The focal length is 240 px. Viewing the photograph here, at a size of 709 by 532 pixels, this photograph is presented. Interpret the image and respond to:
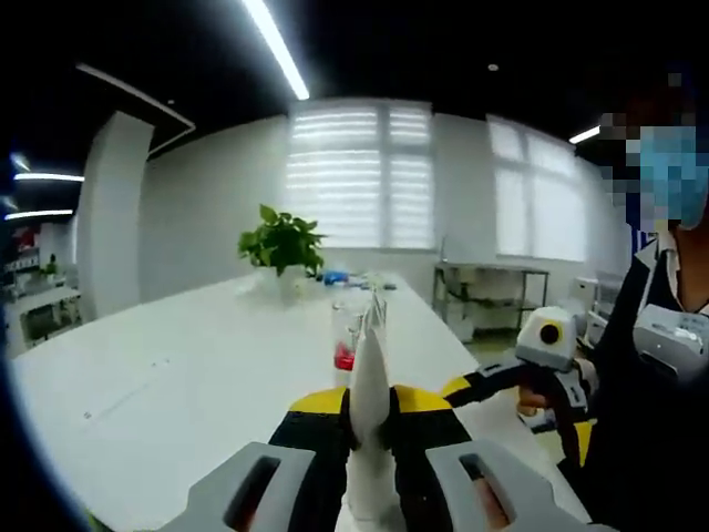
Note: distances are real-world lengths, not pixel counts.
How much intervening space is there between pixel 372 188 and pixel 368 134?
2.136 ft

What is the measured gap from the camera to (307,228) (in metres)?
0.948

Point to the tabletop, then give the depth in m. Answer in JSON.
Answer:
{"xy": [199, 377], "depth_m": 0.299}

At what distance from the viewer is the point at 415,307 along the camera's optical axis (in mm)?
796

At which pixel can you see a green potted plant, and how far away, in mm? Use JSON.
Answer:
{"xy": [281, 246], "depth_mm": 835}

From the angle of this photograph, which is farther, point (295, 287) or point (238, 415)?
point (295, 287)

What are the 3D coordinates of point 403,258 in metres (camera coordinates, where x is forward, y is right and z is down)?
(2.351, 0.386, -0.219)

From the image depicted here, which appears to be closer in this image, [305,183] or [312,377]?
[312,377]

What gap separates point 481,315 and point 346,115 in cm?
261.5

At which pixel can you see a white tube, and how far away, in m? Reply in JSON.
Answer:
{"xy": [368, 382], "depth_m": 0.086}

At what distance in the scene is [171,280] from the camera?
2.340m

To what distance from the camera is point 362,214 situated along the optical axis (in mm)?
2317

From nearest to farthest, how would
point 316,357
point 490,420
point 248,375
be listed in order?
point 490,420 < point 248,375 < point 316,357

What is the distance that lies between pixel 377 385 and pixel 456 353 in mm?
411

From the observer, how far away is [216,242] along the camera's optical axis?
2.291 m

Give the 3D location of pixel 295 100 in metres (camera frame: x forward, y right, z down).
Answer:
(2.102, -0.840, -2.150)

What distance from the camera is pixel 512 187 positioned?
7.167 feet

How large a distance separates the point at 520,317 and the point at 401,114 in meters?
2.651

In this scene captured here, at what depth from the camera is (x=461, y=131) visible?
83.90 inches

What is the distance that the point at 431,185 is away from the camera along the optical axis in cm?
226.9
